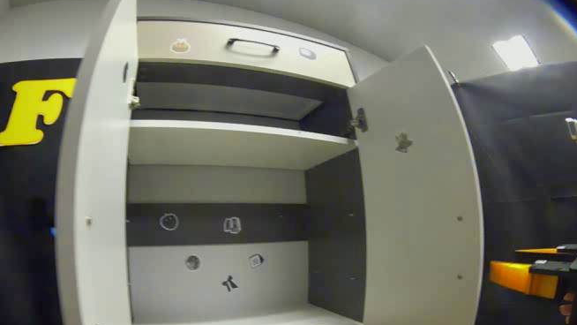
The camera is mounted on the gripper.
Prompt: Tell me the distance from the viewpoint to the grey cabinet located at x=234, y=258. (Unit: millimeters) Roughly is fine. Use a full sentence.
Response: The range from the camera to the grey cabinet located at x=234, y=258 is 675 millimeters.

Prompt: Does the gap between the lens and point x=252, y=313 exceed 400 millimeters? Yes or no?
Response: yes

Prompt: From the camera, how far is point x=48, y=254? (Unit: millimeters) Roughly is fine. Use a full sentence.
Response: Point x=48, y=254 lies at roughly 550 millimeters from the camera.

